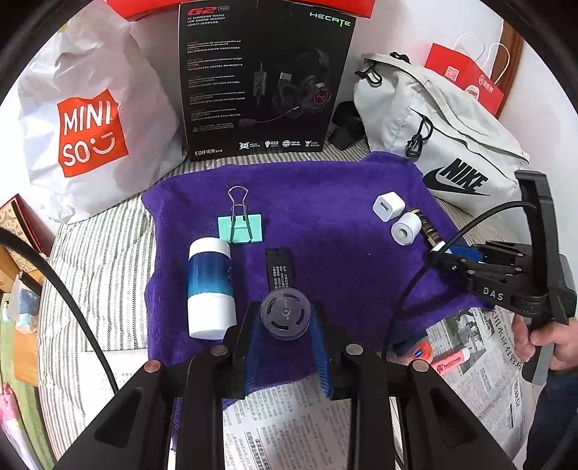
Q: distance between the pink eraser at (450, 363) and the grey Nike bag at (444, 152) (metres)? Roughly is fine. 0.28
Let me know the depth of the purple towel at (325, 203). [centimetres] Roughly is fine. 26
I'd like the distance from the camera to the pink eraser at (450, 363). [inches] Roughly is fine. 6
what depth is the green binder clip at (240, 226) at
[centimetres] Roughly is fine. 21
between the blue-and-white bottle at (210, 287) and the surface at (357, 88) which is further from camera surface at (357, 88)
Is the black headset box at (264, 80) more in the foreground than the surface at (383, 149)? Yes
